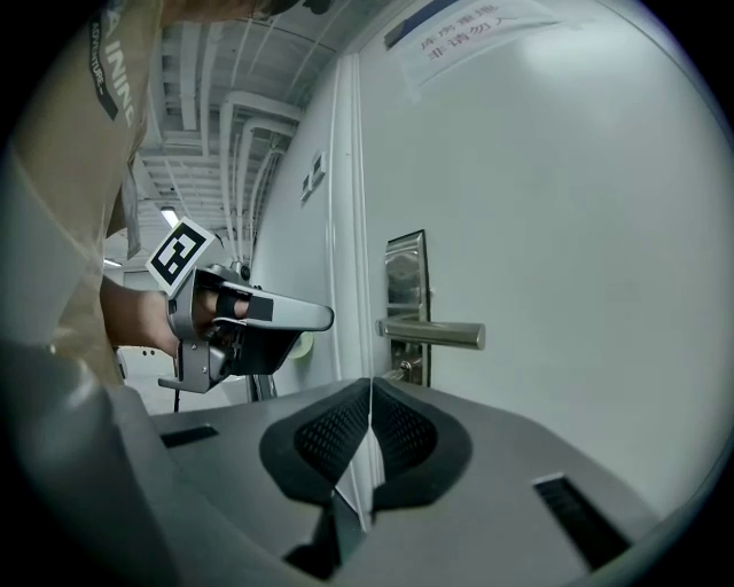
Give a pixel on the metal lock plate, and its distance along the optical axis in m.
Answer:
[407, 268], 0.241 m

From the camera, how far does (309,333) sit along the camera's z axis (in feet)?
1.800

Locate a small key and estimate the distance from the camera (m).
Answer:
(403, 369), 0.244 m

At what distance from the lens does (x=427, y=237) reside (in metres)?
0.223

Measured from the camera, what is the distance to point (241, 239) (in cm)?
286.0

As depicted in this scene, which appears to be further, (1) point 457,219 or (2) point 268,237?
(2) point 268,237

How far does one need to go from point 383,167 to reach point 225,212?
2644 millimetres

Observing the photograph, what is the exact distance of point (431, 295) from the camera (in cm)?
22.1

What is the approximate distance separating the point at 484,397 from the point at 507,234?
0.184 metres

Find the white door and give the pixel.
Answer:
(574,208)

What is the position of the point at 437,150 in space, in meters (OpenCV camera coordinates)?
(0.095, -0.202, 0.194)

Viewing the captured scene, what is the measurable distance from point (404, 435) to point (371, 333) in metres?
0.256

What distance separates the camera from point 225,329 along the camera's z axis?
5.67 inches

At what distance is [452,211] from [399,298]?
0.138 m

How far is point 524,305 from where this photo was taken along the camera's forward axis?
136mm

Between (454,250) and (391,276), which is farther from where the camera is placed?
(391,276)

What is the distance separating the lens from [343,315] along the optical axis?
362mm

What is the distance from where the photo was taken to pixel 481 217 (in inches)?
6.48

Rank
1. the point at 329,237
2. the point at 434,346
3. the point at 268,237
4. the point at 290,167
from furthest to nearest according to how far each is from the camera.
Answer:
the point at 268,237 > the point at 290,167 > the point at 329,237 > the point at 434,346

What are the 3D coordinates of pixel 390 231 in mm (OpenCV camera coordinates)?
(33, -103, 275)
